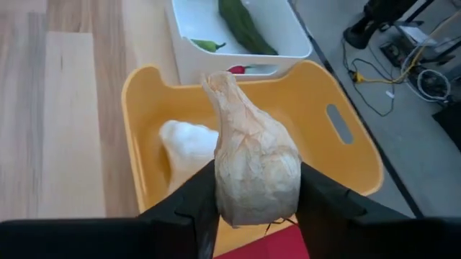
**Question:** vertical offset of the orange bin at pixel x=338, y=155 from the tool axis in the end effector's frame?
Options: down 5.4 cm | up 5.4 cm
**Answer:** down 5.4 cm

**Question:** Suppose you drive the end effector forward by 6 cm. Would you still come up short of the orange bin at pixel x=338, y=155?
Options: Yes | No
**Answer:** Yes

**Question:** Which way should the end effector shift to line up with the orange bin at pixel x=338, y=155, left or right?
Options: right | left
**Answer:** right

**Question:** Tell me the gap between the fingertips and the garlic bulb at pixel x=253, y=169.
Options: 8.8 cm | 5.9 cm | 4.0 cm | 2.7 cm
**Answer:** 2.7 cm

